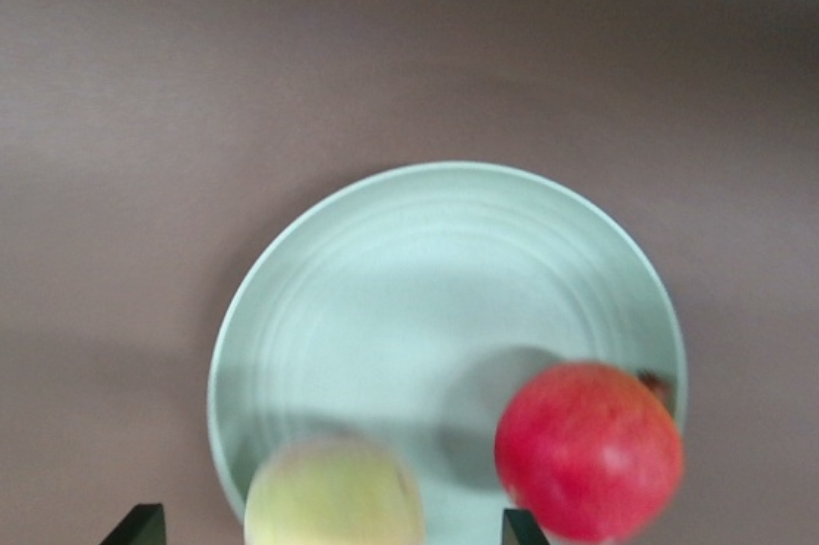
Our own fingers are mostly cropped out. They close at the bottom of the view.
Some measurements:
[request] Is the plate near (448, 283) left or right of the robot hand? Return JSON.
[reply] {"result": "right"}
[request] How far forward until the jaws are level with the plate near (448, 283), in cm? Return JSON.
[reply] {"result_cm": 12.9}
